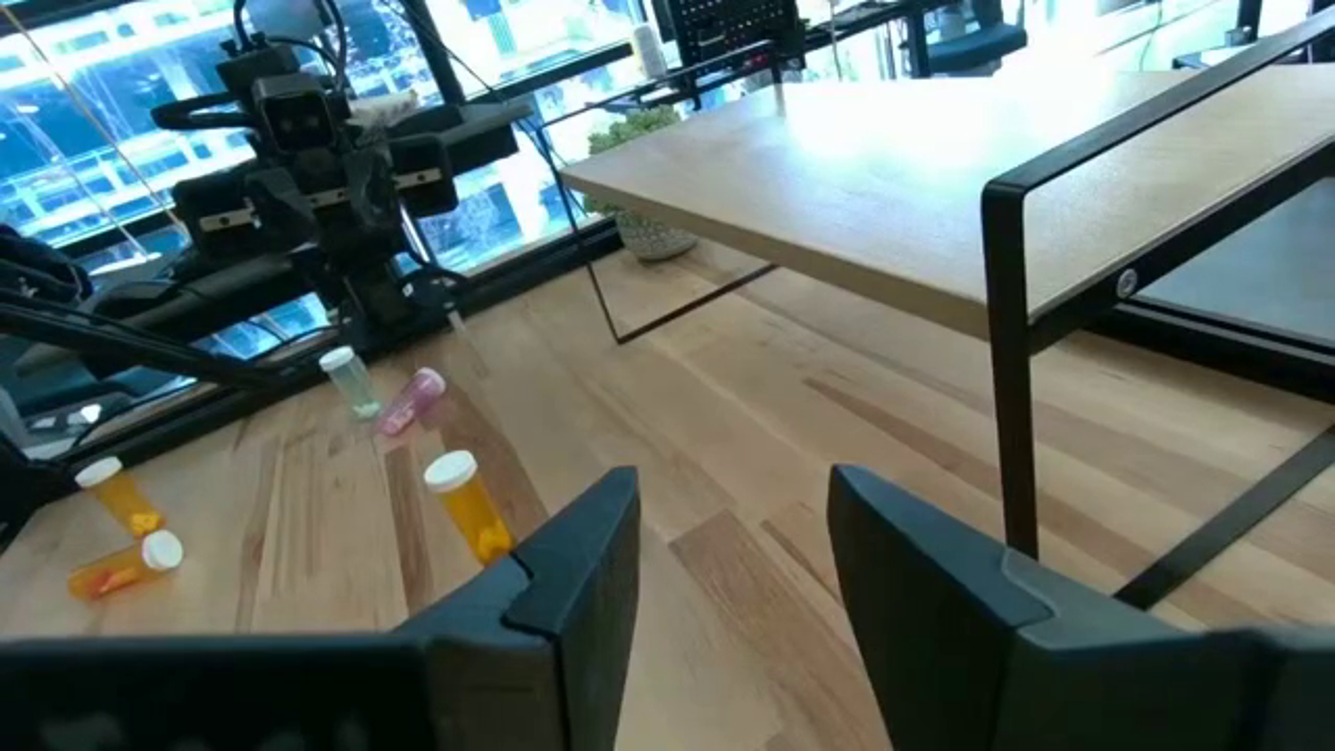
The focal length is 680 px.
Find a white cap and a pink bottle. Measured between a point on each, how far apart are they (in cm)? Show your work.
White cap: at (451, 470), depth ≈ 34.6 cm
Pink bottle: at (424, 389), depth ≈ 56.2 cm
Offset in the image plane ≈ 10.3 cm
Depth offset = 56.2 − 34.6 = 21.6 cm
Distance = √(offset in the image plane² + depth offset²) = √(10.3² + 21.6²) = 23.9 cm
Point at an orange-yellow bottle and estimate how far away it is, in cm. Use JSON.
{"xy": [155, 553], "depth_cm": 44.8}
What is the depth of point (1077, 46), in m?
3.524
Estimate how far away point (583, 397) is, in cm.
49.9
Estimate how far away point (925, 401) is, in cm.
38.2
